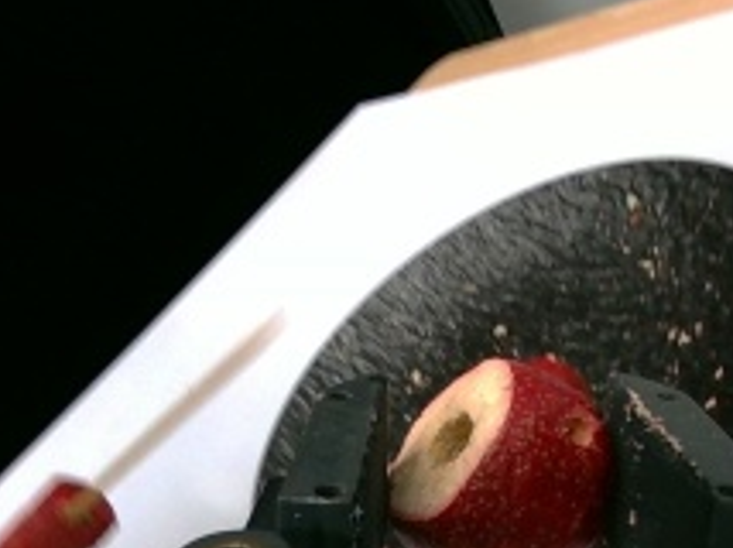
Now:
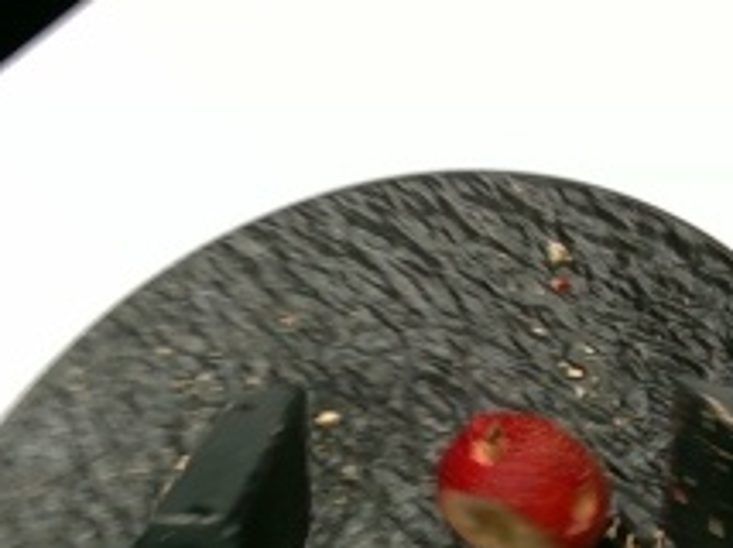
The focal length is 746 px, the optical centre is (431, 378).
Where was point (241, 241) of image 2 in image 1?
[435, 251]
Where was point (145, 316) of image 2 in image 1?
[381, 306]
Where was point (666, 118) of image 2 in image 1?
[715, 119]
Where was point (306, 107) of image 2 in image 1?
[470, 180]
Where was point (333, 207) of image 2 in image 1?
[491, 217]
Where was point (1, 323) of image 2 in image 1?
[284, 353]
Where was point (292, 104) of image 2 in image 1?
[460, 181]
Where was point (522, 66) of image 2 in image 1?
[615, 115]
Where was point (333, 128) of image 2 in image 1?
[490, 187]
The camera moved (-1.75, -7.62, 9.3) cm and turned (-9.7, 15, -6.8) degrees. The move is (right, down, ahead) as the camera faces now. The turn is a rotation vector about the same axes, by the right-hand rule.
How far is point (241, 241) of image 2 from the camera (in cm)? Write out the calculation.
In image 1: (435, 251)
Lens distortion: small
With the camera's turn undone = (435, 251) rotated by (9.7, -15, 6.8) degrees = (255, 98)
Disparity in y = 98 - 241 = -143 px
Pixels from centre = 98 - 378 = -280 px
Depth = (focal length * move down - pixels from centre * move ahead) / disparity = (746 * (-7.62) - (-280) * 9.3) / (-143) = (-5684.52 - (-2604)) / (-143) = -3080.52 / (-143) = 21.5 cm
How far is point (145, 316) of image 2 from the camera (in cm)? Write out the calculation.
In image 1: (381, 306)
Lens distortion: small
With the camera's turn undone = (381, 306) rotated by (9.7, -15, 6.8) degrees = (189, 149)
Disparity in y = 149 - 316 = -167 px
Pixels from centre = 149 - 378 = -229 px
Depth = (focal length * move down - pixels from centre * move ahead) / disparity = (746 * (-7.62) - (-229) * 9.3) / (-167) = (-5684.52 - (-2129.7)) / (-167) = -3554.82 / (-167) = 21.3 cm
